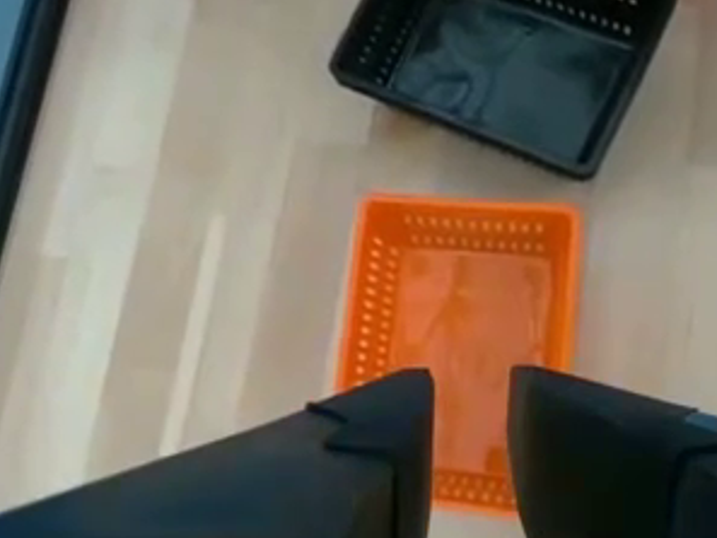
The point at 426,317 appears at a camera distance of 46 centimeters.
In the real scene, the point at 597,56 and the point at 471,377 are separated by 20 centimeters, point to point.
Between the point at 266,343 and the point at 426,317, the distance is 10 centimeters.
